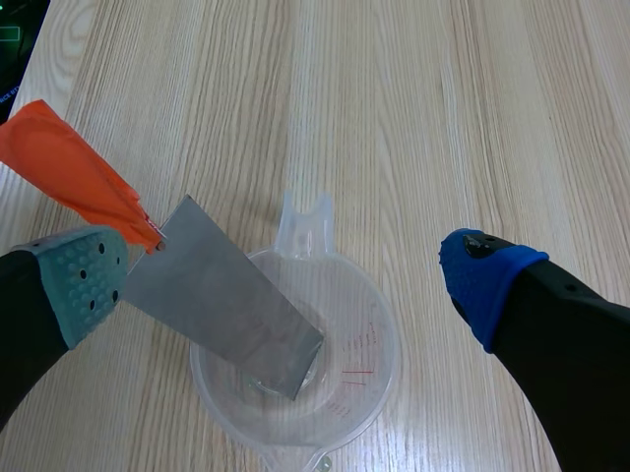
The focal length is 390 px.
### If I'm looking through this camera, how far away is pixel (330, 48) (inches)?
around 13.8in

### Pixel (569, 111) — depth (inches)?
around 14.7in

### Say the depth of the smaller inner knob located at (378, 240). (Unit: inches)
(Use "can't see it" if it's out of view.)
can't see it

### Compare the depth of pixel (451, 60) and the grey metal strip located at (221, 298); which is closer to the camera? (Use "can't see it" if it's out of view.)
the grey metal strip located at (221, 298)

